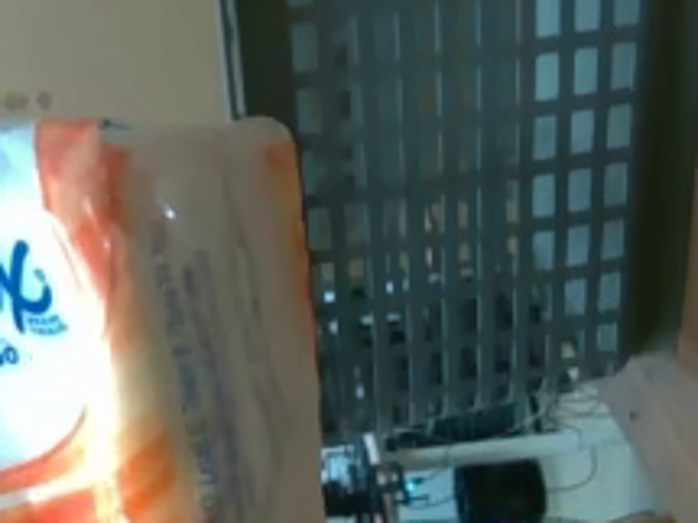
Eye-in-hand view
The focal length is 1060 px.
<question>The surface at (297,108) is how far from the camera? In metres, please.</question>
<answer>0.606 m</answer>
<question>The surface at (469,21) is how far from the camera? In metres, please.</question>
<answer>0.609 m</answer>
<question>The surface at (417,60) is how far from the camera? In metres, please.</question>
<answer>0.611 m</answer>
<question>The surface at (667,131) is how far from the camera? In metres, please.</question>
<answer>0.667 m</answer>
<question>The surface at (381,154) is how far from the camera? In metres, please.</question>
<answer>0.629 m</answer>
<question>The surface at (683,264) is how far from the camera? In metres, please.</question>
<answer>0.659 m</answer>
